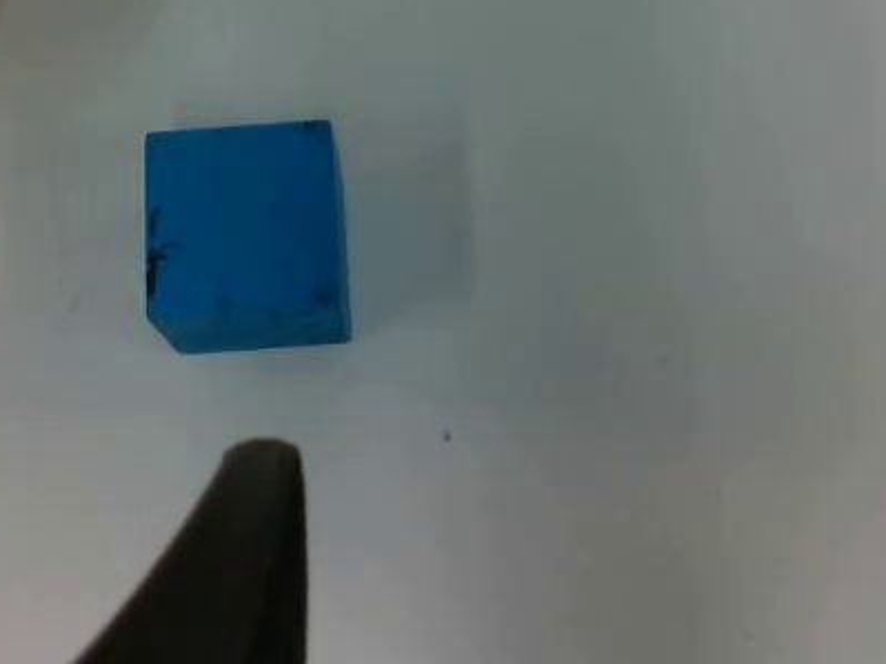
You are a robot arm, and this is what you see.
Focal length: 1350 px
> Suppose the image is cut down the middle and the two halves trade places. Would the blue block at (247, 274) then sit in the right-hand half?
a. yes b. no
a. yes
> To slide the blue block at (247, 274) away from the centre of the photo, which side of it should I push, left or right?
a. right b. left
a. right
